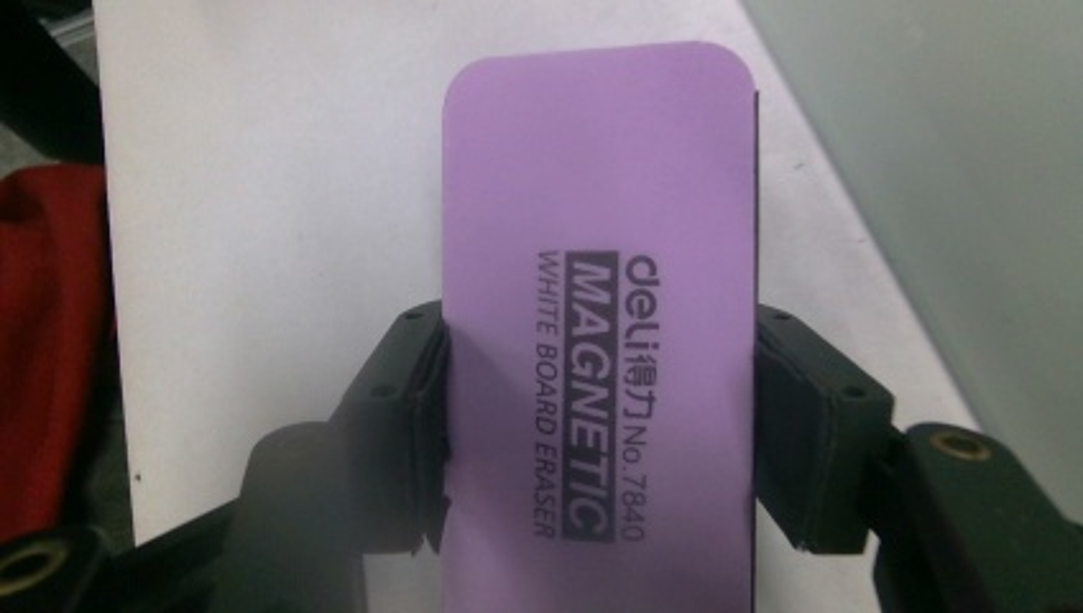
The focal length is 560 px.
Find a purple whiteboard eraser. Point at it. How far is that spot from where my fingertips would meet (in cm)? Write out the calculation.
Where the fingertips would meet: pixel (584, 338), depth: about 11.2 cm
Purple whiteboard eraser: pixel (598, 139), depth: about 8.0 cm
Forward = object depth - fingertip depth = 8.0 - 11.2 = -3.2 cm
Right of the fingertips: about 0.0 cm
Down from the fingertips: about -3.1 cm
Distance = sqrt(forward^2 + right^2 + down^2) = sqrt((-3.2)^2 + 0.0^2 + (-3.1)^2) = 4.5 cm
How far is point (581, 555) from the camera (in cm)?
7.7
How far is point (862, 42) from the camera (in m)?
0.125
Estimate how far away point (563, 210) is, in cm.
8.0
